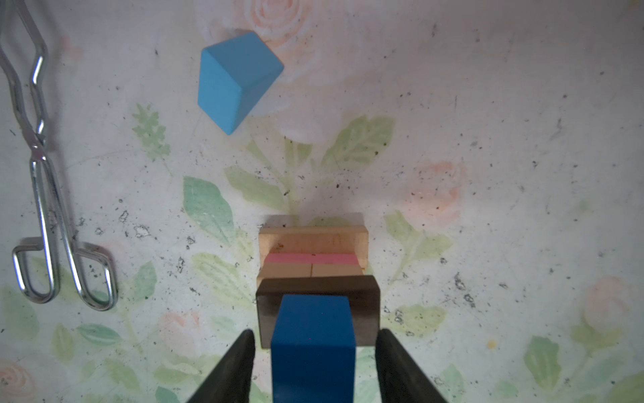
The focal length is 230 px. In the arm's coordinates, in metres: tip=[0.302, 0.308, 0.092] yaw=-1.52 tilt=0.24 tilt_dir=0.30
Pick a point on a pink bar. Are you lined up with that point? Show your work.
Pink bar: at (312, 259)
Going straight down, the gripper lands at: (313, 343)
Error right in the image ≈ -0.003 m
Error up in the image ≈ 0.011 m
Image right, in the arm's axes = (cos(yaw), sin(yaw)) = (cos(-1.52), sin(-1.52)) = (0.051, -0.999)
Image up, in the arm's axes = (-sin(yaw), cos(yaw)) = (0.999, 0.051)
Move = error right × image right + error up × image up = -0.003 × (0.051, -0.999) + 0.011 × (0.999, 0.051) = (0.011, 0.004) m
Goal = tip + move = (0.302, 0.308) + (0.011, 0.004) = (0.313, 0.312) m
Distance to move = √(0.011² + 0.004²) = 0.012 m
Lined up (within 0.02 m)? 0.012 < 0.02, so yes
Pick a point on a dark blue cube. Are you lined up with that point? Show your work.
Dark blue cube: at (314, 331)
Going straight down, the gripper lands at: (313, 343)
Error right in the image ≈ 0.001 m
Error up in the image ≈ 0.012 m
Image right, in the arm's axes = (cos(yaw), sin(yaw)) = (cos(-1.52), sin(-1.52)) = (0.051, -0.999)
Image up, in the arm's axes = (-sin(yaw), cos(yaw)) = (0.999, 0.051)
Move = error right × image right + error up × image up = 0.001 × (0.051, -0.999) + 0.012 × (0.999, 0.051) = (0.012, 0.000) m
Goal = tip + move = (0.302, 0.308) + (0.012, 0.000) = (0.314, 0.308) m
Distance to move = √(0.012² + 0.000²) = 0.012 m
Lined up (within 0.02 m)? 0.012 < 0.02, so yes
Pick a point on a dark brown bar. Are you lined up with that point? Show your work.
Dark brown bar: at (366, 303)
Going straight down, the gripper lands at: (313, 343)
Error right in the image ≈ 0.024 m
Error up in the image ≈ 0.008 m
Image right, in the arm's axes = (cos(yaw), sin(yaw)) = (cos(-1.52), sin(-1.52)) = (0.051, -0.999)
Image up, in the arm's axes = (-sin(yaw), cos(yaw)) = (0.999, 0.051)
Move = error right × image right + error up × image up = 0.024 × (0.051, -0.999) + 0.008 × (0.999, 0.051) = (0.009, -0.024) m
Goal = tip + move = (0.302, 0.308) + (0.009, -0.024) = (0.311, 0.284) m
Distance to move = √(0.009² + (-0.024)²) = 0.026 m
Lined up (within 0.02 m)? 0.026 ≥ 0.02, so no
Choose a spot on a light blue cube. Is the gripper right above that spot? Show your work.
Light blue cube: at (236, 80)
Going straight down, the gripper lands at: (313, 343)
Error right in the image ≈ -0.045 m
Error up in the image ≈ 0.107 m
Image right, in the arm's axes = (cos(yaw), sin(yaw)) = (cos(-1.52), sin(-1.52)) = (0.051, -0.999)
Image up, in the arm's axes = (-sin(yaw), cos(yaw)) = (0.999, 0.051)
Move = error right × image right + error up × image up = -0.045 × (0.051, -0.999) + 0.107 × (0.999, 0.051) = (0.105, 0.050) m
Goal = tip + move = (0.302, 0.308) + (0.105, 0.050) = (0.407, 0.358) m
Distance to move = √(0.105² + 0.050²) = 0.116 m
Lined up (within 0.02 m)? 0.116 ≥ 0.02, so no
